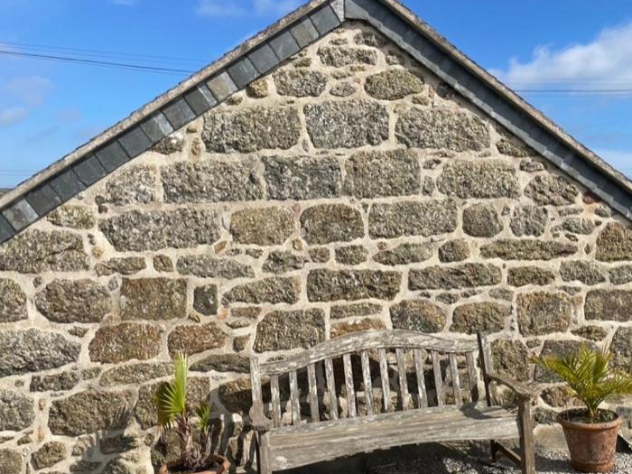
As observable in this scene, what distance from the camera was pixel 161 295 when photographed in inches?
213

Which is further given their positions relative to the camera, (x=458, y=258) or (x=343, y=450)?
(x=458, y=258)

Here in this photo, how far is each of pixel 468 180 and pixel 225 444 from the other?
302cm

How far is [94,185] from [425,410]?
314 cm

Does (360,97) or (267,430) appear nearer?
(267,430)

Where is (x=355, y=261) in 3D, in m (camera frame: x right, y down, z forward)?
(0.33, 0.21, 5.63)

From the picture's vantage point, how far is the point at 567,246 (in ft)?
19.0

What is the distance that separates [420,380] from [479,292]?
97cm

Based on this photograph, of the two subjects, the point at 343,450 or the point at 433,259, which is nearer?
the point at 343,450

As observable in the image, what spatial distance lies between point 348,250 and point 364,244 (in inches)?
5.9

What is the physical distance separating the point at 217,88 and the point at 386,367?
2.65 meters

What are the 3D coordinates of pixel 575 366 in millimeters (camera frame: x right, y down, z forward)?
(2190, 1090, 5500)

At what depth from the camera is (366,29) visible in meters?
5.65

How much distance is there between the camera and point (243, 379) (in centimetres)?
552

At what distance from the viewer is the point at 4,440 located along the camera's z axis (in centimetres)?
517

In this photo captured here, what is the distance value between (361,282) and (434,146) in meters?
1.32

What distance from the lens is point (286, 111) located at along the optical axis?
555 cm

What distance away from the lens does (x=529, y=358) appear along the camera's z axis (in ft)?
19.1

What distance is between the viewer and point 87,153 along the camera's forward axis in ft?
17.1

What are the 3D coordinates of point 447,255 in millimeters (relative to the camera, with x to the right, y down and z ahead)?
(1136, 163, 5722)

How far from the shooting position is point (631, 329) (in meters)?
5.86
